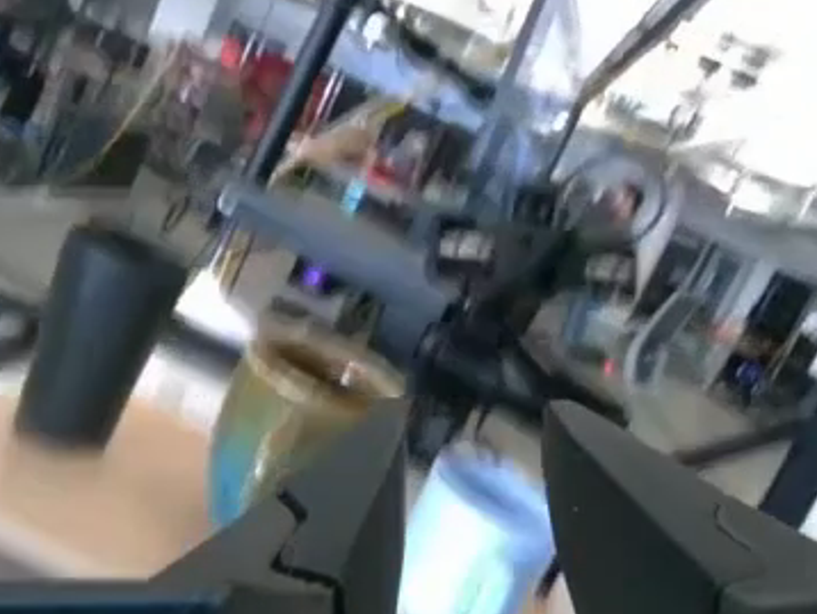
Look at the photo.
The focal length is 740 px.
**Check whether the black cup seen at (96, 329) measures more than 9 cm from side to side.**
Nope.

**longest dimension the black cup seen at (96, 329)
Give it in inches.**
5.6 in.

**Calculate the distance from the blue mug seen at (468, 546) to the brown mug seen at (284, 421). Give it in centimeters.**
12.1 cm.

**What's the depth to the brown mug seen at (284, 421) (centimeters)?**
40.5 cm.

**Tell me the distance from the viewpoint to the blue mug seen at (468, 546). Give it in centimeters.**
39.8 cm.

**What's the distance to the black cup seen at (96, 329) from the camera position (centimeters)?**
46.1 cm.

